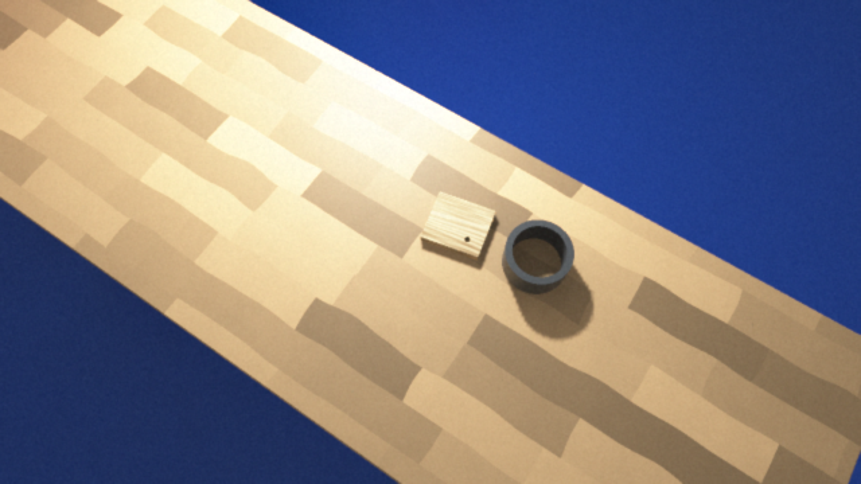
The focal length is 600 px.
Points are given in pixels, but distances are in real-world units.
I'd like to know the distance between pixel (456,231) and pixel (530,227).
Approximately 10.8 cm

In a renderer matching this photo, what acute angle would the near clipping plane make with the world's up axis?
Approximately 69 degrees

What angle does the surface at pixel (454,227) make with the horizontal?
Approximately 0 degrees

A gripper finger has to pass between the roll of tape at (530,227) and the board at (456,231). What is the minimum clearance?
Approximately 3.1 cm

